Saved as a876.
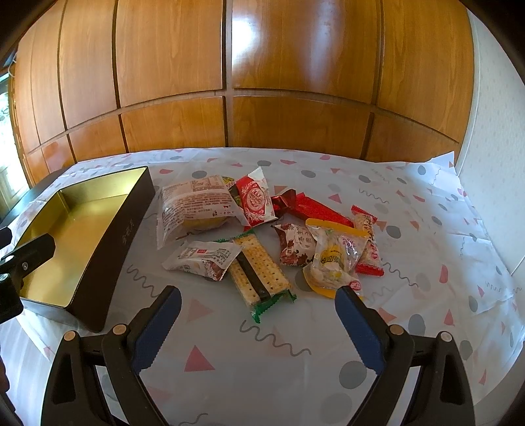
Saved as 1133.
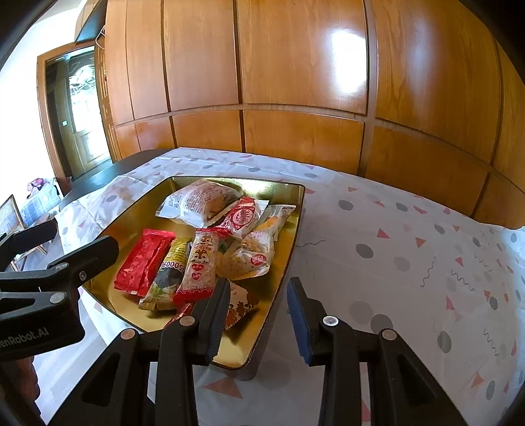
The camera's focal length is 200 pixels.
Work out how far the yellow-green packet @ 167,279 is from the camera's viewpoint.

around 0.204 m

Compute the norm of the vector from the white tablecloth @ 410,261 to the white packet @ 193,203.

around 0.340 m

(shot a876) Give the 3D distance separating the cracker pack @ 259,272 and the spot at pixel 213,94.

around 0.484 m

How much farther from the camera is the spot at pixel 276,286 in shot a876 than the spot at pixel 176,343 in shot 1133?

0.124 m

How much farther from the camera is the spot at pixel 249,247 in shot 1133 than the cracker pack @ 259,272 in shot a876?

0.033 m

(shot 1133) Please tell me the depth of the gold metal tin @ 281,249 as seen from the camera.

around 0.273 m

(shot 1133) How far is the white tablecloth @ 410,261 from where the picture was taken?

around 0.245 m

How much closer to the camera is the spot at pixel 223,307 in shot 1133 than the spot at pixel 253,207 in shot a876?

0.175 m

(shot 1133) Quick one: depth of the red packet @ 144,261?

around 0.234 m

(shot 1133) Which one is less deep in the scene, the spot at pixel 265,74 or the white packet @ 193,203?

the white packet @ 193,203

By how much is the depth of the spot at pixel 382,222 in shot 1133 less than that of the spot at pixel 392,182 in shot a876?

0.093 m

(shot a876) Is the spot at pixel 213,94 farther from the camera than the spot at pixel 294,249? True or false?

true

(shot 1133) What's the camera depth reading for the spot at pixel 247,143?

around 0.621 m

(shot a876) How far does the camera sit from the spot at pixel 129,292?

around 0.185 m

